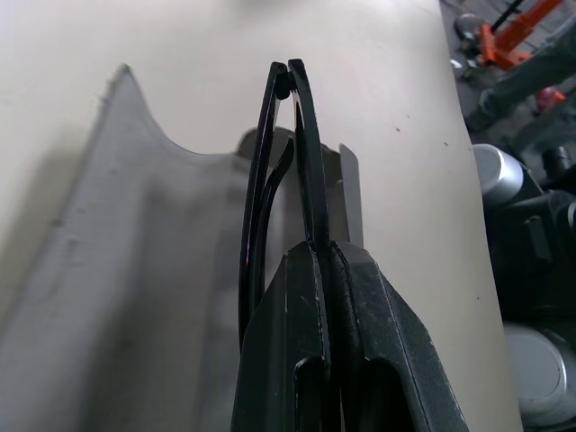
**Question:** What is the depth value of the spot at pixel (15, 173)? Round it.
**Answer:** 13 cm.

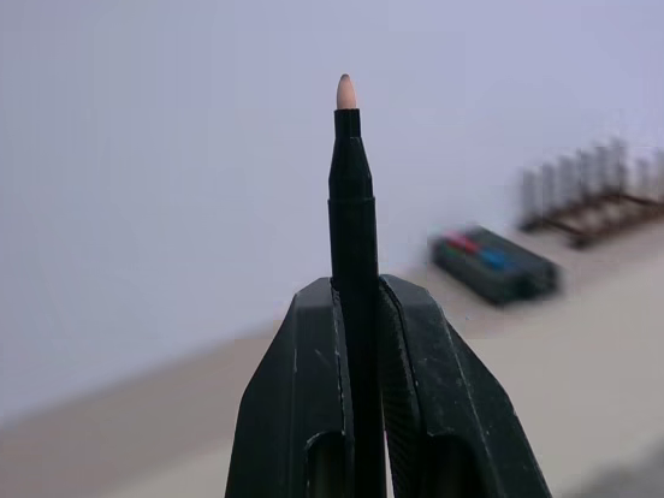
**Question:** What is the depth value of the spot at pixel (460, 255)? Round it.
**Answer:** 69 cm.

